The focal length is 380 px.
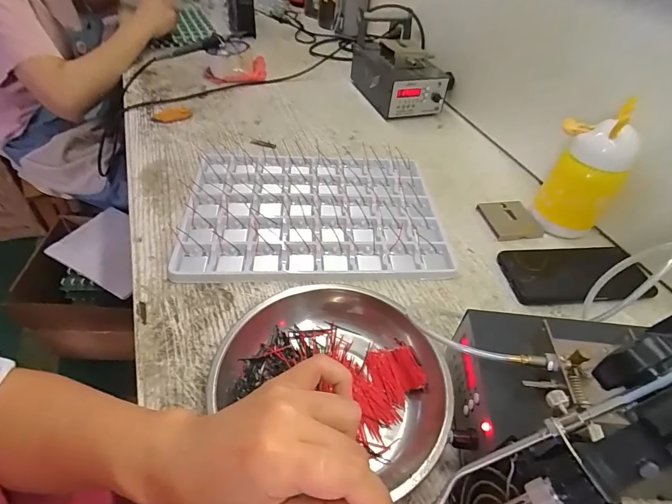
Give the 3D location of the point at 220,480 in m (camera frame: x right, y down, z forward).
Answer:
(-0.052, 0.105, 0.171)

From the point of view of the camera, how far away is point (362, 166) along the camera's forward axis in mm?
559

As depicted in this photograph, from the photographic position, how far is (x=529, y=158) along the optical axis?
74.1cm

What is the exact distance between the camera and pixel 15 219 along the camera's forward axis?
122.3 centimetres

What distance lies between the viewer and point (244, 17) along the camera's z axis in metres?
0.916

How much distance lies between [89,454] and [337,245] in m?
0.293

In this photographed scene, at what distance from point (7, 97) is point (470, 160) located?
0.901 m

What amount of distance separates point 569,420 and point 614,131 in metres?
0.363

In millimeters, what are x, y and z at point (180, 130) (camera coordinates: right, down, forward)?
(-244, -191, 611)

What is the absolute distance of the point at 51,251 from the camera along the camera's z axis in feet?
2.746

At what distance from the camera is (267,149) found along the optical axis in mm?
581

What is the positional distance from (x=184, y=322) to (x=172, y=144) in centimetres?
32.9

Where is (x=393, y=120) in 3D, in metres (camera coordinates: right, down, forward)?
(0.103, -0.233, 0.681)

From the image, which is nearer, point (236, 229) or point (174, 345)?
point (174, 345)

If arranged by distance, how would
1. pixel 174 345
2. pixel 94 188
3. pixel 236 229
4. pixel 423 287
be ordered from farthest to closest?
pixel 94 188
pixel 236 229
pixel 423 287
pixel 174 345

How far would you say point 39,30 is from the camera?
2.179 feet

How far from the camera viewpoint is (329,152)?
0.586 m

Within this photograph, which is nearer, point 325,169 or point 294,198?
point 294,198

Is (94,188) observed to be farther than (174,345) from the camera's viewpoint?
Yes

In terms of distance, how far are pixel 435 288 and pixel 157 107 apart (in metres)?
0.545

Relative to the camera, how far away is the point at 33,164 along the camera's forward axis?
872 mm

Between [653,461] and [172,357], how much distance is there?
1.090ft

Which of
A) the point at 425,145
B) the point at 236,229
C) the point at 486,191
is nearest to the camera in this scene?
the point at 236,229
